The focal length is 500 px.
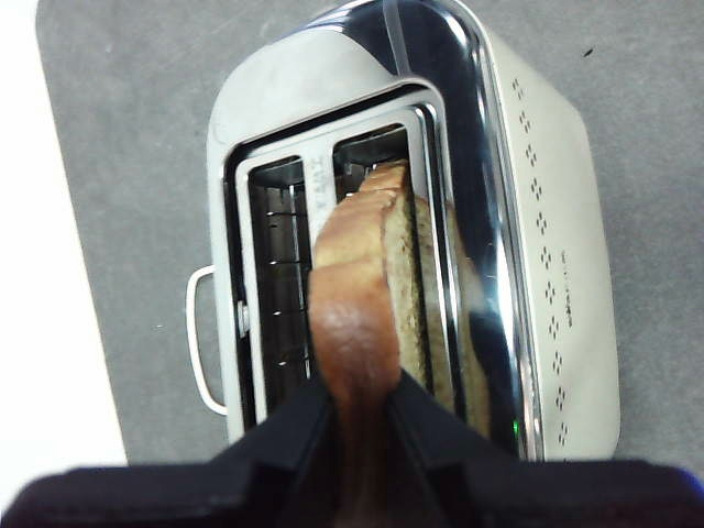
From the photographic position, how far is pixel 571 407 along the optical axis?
0.20 metres

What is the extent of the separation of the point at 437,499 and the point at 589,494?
2.5 cm

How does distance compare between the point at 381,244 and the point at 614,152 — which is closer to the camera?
the point at 381,244

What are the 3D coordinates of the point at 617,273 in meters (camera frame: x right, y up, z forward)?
(0.158, -0.005, 0.309)

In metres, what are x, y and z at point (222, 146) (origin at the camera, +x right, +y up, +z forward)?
(-0.067, 0.058, 0.244)

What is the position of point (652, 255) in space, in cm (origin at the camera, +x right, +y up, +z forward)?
(17.3, 0.5, 29.7)

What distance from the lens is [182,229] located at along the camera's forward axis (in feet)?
1.82

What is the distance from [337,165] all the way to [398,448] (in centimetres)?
13.9

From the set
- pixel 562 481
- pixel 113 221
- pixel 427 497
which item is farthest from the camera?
pixel 113 221

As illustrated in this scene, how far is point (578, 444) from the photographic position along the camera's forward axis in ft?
0.67

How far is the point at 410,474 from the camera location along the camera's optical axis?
86mm

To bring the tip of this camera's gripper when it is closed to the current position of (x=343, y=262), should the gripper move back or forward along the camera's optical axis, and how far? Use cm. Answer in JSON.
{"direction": "back", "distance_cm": 2.5}

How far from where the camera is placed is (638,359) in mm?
304

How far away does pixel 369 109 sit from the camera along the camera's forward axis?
0.642 feet

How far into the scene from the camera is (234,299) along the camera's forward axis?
0.25 metres

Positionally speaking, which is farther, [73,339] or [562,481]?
[73,339]

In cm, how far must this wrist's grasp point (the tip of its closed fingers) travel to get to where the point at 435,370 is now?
5.2

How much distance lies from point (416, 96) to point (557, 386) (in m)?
0.12

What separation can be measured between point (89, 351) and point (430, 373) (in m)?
0.60

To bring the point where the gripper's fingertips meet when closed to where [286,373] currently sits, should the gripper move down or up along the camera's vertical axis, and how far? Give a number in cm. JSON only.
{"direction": "down", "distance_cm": 2.7}

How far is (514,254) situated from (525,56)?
0.22 m

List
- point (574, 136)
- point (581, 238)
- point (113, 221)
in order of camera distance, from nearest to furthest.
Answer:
point (581, 238) < point (574, 136) < point (113, 221)

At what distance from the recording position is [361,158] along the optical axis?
0.21m

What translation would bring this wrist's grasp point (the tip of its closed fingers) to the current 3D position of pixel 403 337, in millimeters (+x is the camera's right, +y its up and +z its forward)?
(14, 3, 30)

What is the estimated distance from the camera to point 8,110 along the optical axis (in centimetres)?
67.4

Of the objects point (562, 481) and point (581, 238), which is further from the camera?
point (581, 238)

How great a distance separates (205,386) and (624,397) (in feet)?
1.33
